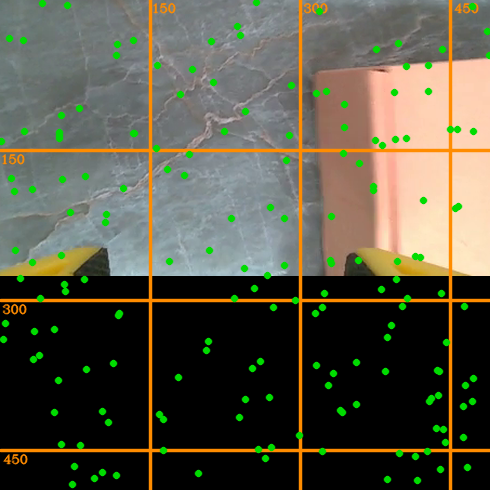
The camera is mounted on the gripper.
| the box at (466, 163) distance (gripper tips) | 10 cm |
